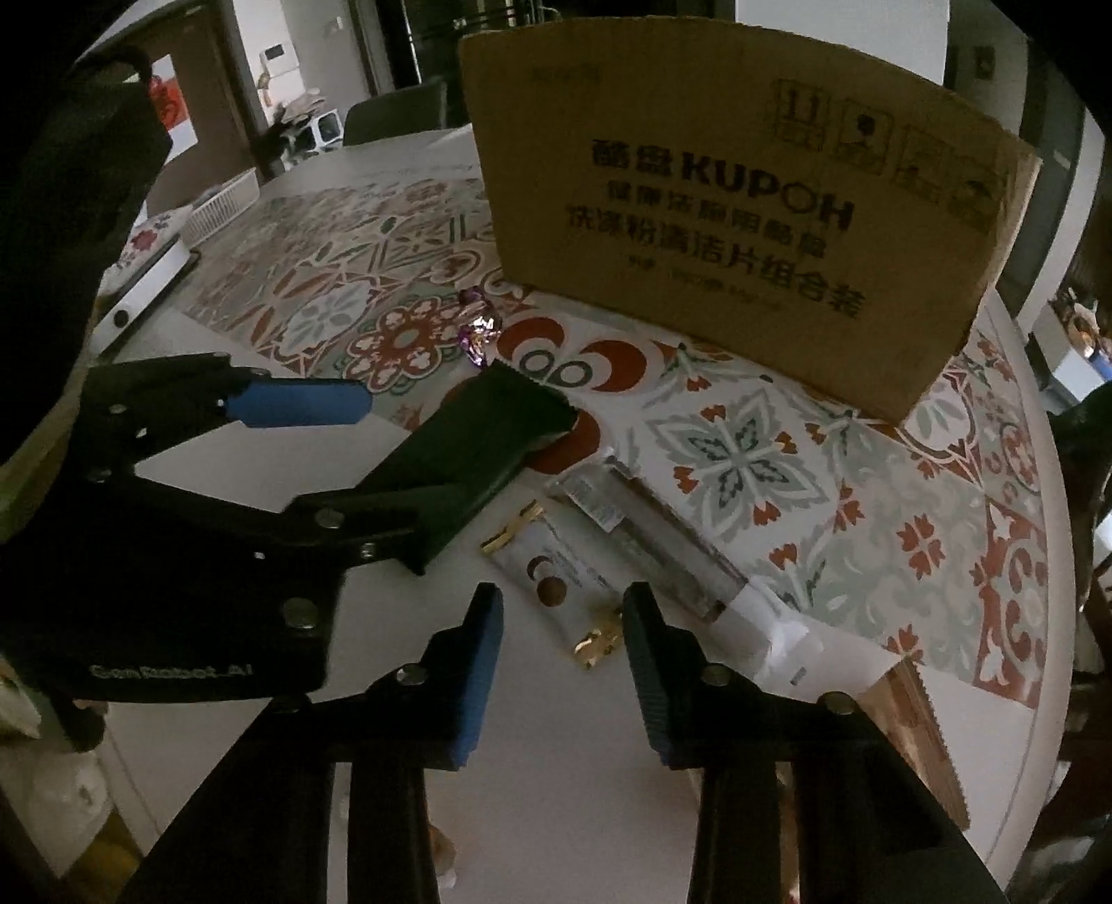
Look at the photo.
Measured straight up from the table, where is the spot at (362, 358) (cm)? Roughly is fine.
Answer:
approximately 0 cm
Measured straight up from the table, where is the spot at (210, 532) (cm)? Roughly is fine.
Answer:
approximately 8 cm
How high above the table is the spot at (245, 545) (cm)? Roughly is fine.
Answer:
approximately 8 cm
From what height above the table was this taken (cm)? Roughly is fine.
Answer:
approximately 14 cm
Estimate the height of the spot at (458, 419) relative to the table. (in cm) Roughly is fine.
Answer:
approximately 2 cm
